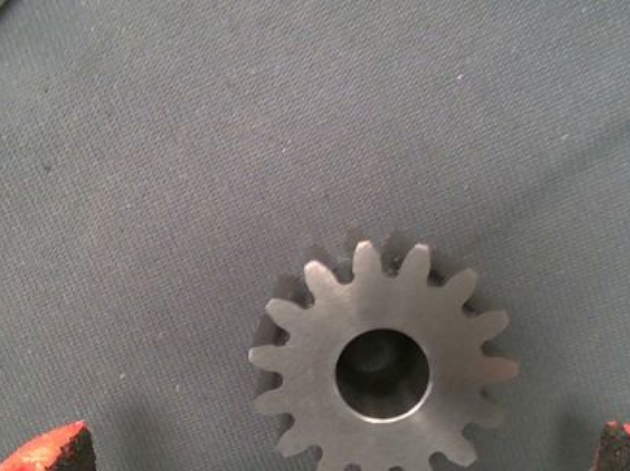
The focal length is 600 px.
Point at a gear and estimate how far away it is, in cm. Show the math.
Position in the image: (385, 367)
Edges: (351, 464), (419, 245)
Span in pixels = √((419 − 351)² + (464 − 245)²) = 229 px
Real span ≈ 3.6 cm
Depth = focal length × real span ÷ span in pixels = 600 × 3.6 ÷ 229 = 9.4 cm
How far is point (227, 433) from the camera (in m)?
0.122
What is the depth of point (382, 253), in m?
0.114
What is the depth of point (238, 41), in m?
0.107
